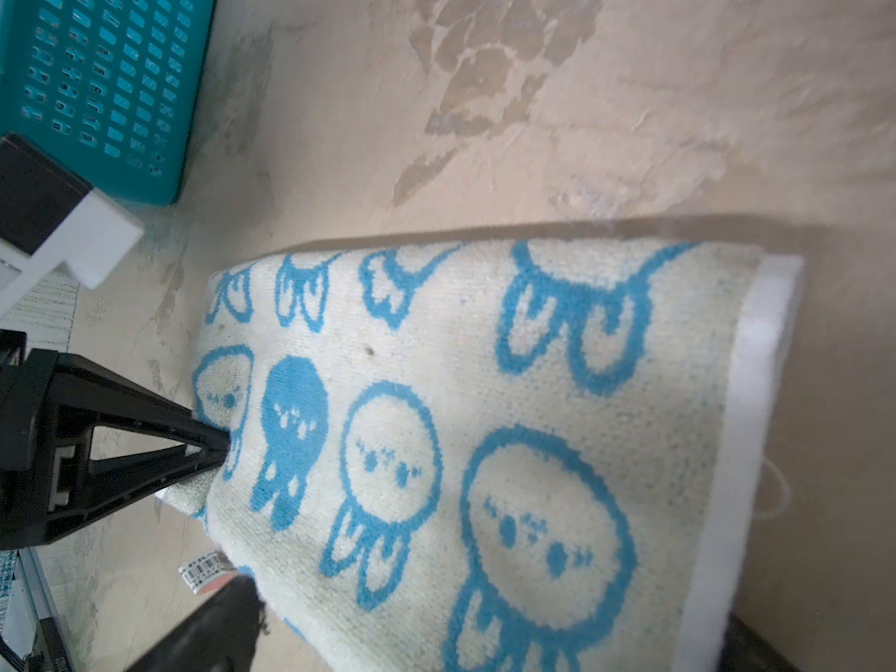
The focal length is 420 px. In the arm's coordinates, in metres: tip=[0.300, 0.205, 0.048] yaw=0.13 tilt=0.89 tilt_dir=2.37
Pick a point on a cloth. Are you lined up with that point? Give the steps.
Cloth: pixel (479, 494)
Where the gripper would land, going straight down: (506, 583)
Gap right in the image ≈ -0.008 m
Gap up in the image ≈ 0.021 m
Image right, in the arm's axes = (cos(yaw), sin(yaw)) = (cos(0.13), sin(0.13)) = (0.992, 0.130)
Image up, in the arm's axes = (-sin(yaw), cos(yaw)) = (-0.130, 0.992)
Move = gap right × image right + gap up × image up = -0.008 × (0.992, 0.130) + 0.021 × (-0.130, 0.992) = (-0.011, 0.020) m
Goal = tip + move = (0.300, 0.205) + (-0.011, 0.020) = (0.289, 0.225) m
Distance to move = √((-0.011)² + 0.020²) = 0.023 m
Lined up (within 0.02 m)? 0.023 ≥ 0.02, so no
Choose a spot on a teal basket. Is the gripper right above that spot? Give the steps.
Teal basket: pixel (90, 68)
Where the gripper would land, going straight down: (506, 583)
Gap right in the image ≈ -0.263 m
Gap up in the image ≈ 0.259 m
Image right, in the arm's axes = (cos(yaw), sin(yaw)) = (cos(0.13), sin(0.13)) = (0.992, 0.130)
Image up, in the arm's axes = (-sin(yaw), cos(yaw)) = (-0.130, 0.992)
Move = gap right × image right + gap up × image up = -0.263 × (0.992, 0.130) + 0.259 × (-0.130, 0.992) = (-0.295, 0.223) m
Goal = tip + move = (0.300, 0.205) + (-0.295, 0.223) = (0.005, 0.428) m
Distance to move = √((-0.295)² + 0.223²) = 0.370 m
Lined up (within 0.02 m)? 0.370 ≥ 0.02, so no
